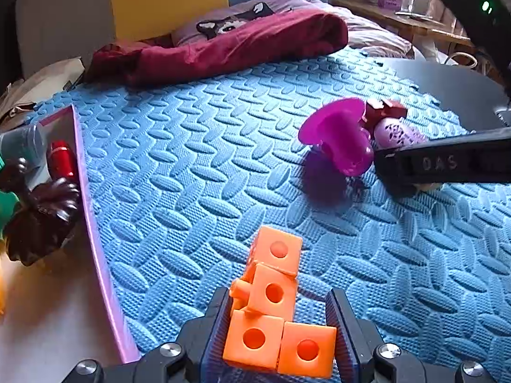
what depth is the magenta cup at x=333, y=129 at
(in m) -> 0.191 meters
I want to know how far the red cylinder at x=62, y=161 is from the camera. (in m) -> 0.175 meters
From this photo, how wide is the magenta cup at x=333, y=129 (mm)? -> 47 millimeters
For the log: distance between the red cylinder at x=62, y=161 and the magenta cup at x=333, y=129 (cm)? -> 20.7 centimeters
